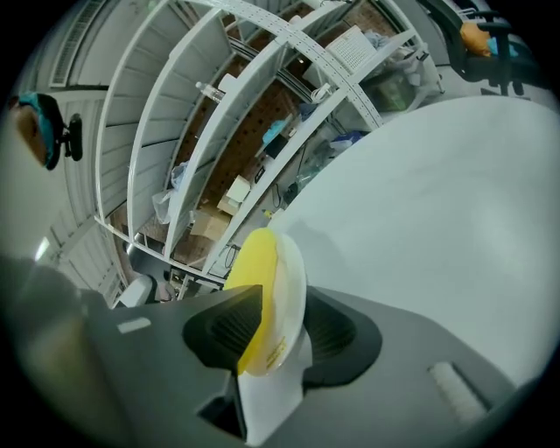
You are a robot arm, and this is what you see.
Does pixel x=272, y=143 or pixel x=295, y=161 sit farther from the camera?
pixel x=295, y=161

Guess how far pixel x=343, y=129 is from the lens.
1046 mm

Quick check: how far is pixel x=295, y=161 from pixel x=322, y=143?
303 mm

